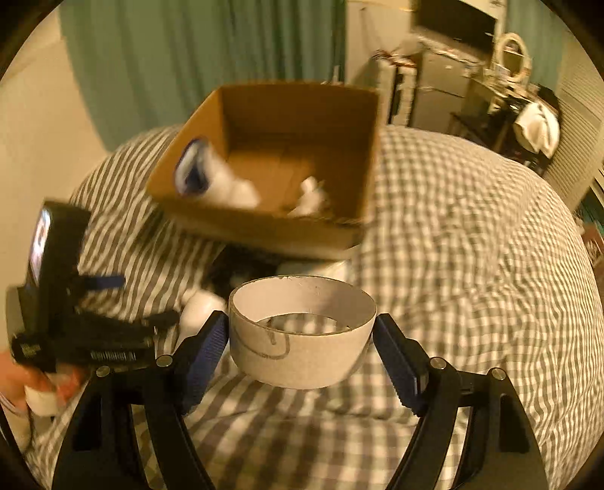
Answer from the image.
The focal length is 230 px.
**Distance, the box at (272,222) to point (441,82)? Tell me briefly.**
They're about 184.2 cm apart.

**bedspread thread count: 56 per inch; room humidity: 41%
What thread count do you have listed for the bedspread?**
56 per inch

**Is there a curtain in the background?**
Yes, there is.

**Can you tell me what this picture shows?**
My two gripper fingers are around a white ring-shaped object above a bed with a checkered cover, with an open cardboard box on the bed and another black gripper device at the left.

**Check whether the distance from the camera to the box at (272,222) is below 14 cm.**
Nope.

